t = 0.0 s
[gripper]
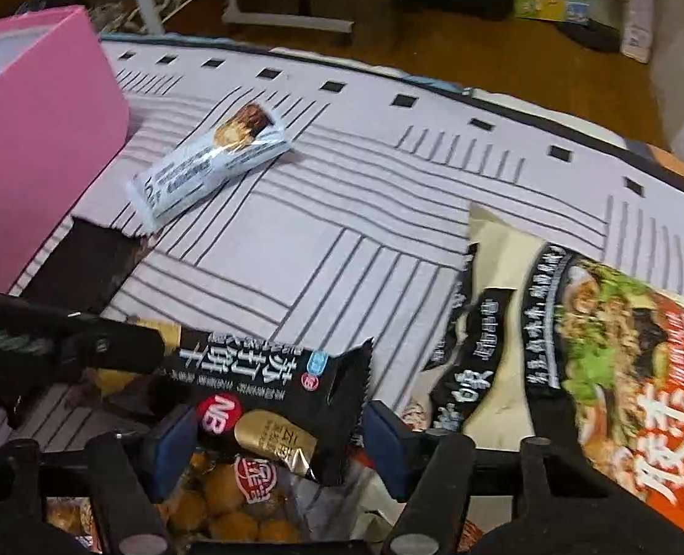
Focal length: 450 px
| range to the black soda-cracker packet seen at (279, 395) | 16.4 cm |
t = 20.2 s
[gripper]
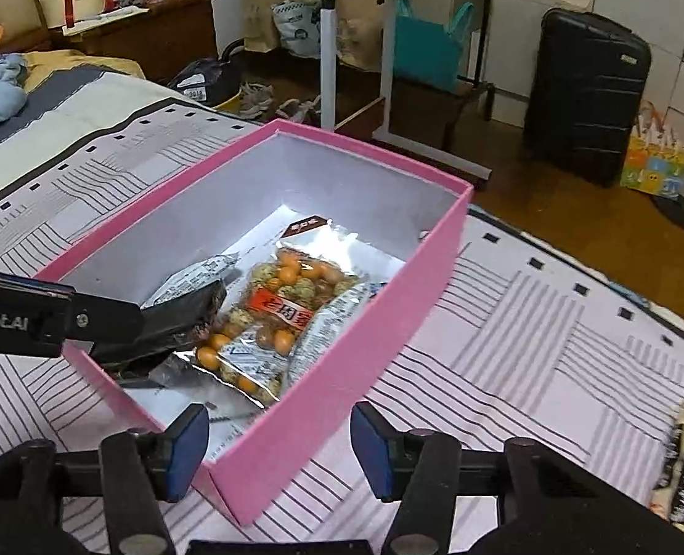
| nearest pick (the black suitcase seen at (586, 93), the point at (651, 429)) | The point at (651, 429) |
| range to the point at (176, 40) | 113.3 cm |
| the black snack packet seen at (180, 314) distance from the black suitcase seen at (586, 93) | 142.4 cm |
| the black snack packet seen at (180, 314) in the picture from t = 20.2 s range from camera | 29.5 cm |
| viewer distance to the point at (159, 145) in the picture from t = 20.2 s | 60.8 cm |
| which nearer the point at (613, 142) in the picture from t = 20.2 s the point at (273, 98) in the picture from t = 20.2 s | The point at (613, 142) in the picture from t = 20.2 s |
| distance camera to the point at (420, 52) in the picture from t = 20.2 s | 132.4 cm |
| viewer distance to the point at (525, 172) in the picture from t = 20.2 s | 141.0 cm |
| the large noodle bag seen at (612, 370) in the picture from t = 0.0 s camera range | 14.5 cm |
